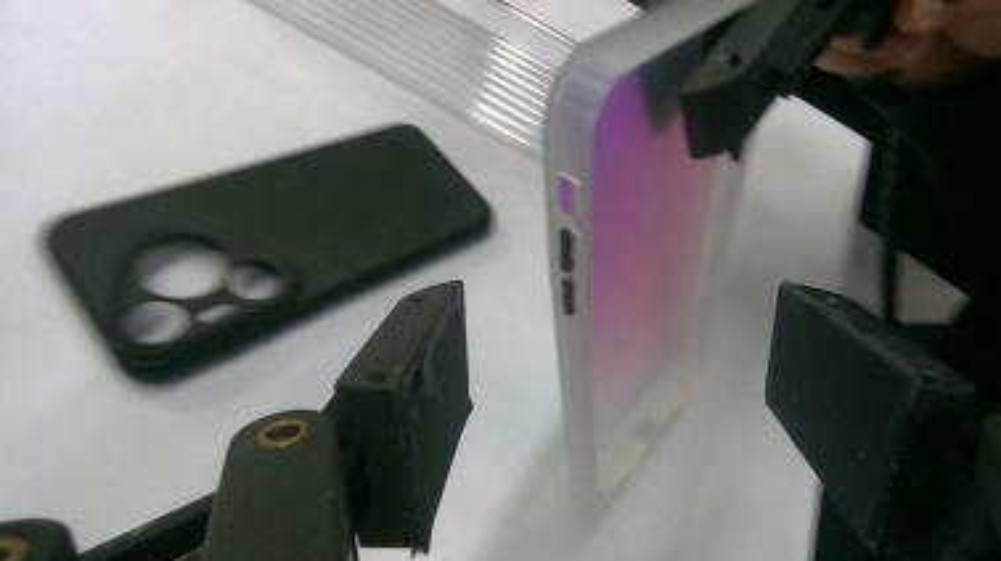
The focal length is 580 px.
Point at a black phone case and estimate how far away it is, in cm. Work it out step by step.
Pixel: (324, 218)
Edges: (87, 309), (442, 157)
Size in pixels = sqrt((442 - 87)^2 + (309 - 157)^2) = 386 px
Actual size ≈ 15.9 cm
Depth = focal length * actual size / size in pixels = 580 * 15.9 / 386 = 23.9 cm
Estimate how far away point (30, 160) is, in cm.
22.7
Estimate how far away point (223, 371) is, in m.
0.207
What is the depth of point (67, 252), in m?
0.202
